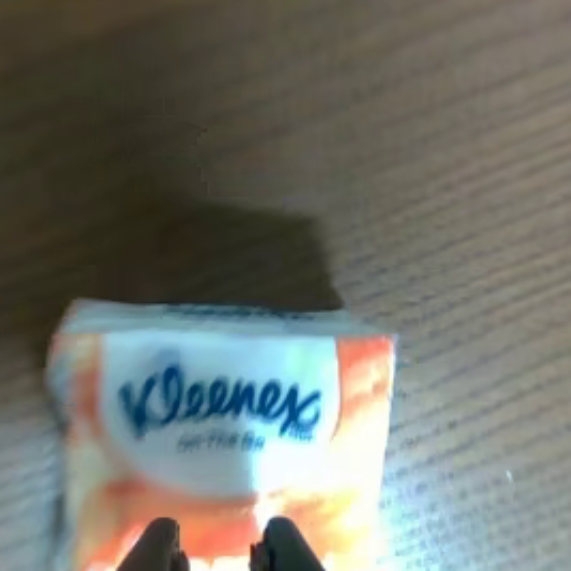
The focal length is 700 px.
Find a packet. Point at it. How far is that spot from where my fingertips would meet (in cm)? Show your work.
Where the fingertips would meet: pixel (211, 554), depth: about 9.5 cm
Packet: pixel (221, 396), depth: about 10.0 cm
Forward = object depth - fingertip depth = 10.0 - 9.5 = 0.5 cm
Right of the fingertips: about 0.1 cm
Down from the fingertips: about -2.1 cm
Total distance = sqrt(forward^2 + right^2 + down^2) = sqrt(0.5^2 + 0.1^2 + (-2.1)^2) = 2.2 cm
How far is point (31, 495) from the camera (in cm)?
13.3
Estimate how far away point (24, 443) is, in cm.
13.1
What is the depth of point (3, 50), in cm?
11.8
